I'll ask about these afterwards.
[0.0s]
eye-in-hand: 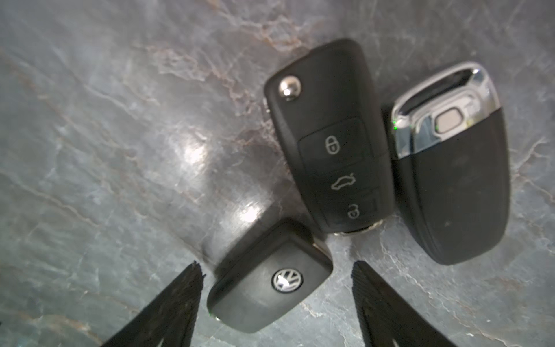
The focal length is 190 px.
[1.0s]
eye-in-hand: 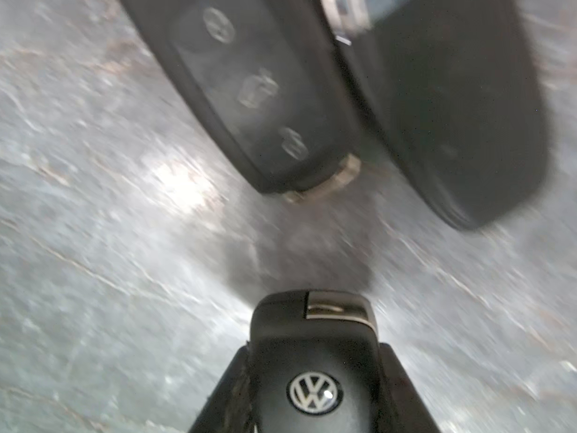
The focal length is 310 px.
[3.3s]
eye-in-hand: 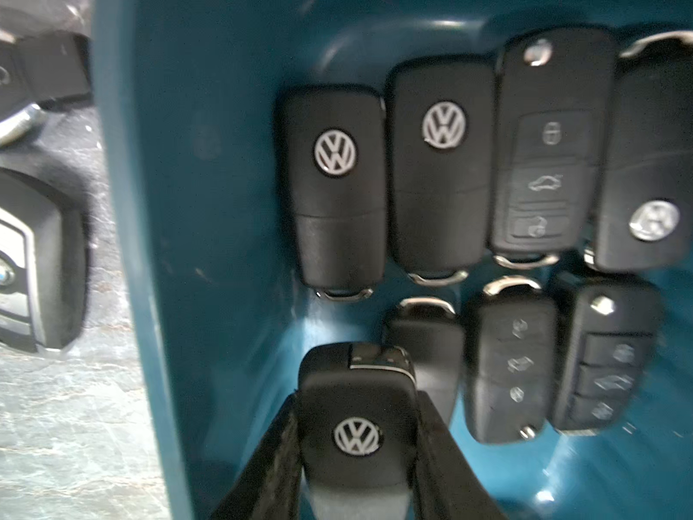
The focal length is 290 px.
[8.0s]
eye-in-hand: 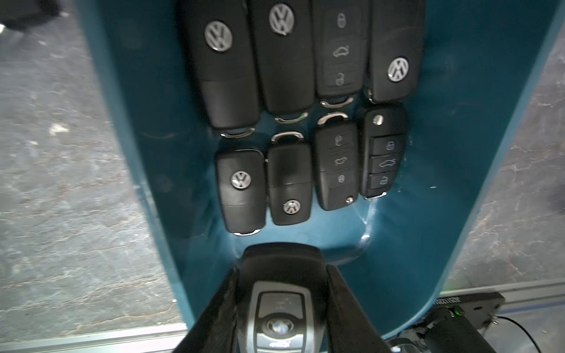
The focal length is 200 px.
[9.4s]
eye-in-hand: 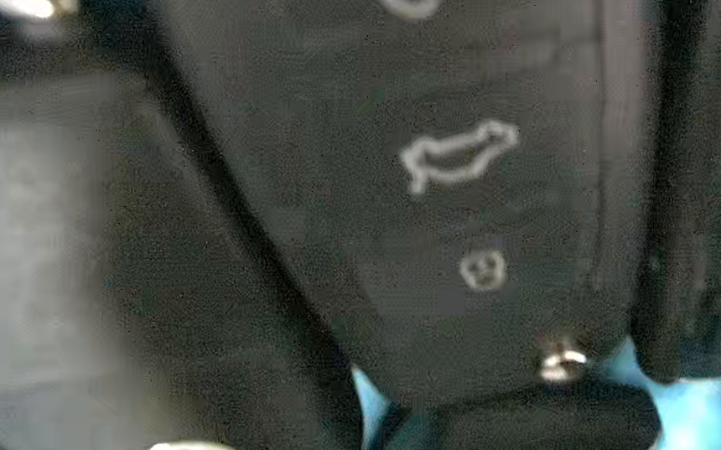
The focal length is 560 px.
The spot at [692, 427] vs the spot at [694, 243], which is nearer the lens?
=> The spot at [694, 243]
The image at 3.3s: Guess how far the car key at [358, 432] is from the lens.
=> 7.8 centimetres
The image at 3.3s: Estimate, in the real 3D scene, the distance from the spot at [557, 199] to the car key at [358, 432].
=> 8.8 centimetres
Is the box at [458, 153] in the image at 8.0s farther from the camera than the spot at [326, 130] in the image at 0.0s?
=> Yes
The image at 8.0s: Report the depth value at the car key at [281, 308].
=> 7.4 centimetres
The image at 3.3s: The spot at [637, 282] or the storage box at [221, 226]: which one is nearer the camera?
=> The storage box at [221, 226]
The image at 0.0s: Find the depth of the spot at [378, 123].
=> 6.3 centimetres
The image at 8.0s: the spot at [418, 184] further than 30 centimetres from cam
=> No
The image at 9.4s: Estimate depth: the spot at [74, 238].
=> 4.6 centimetres
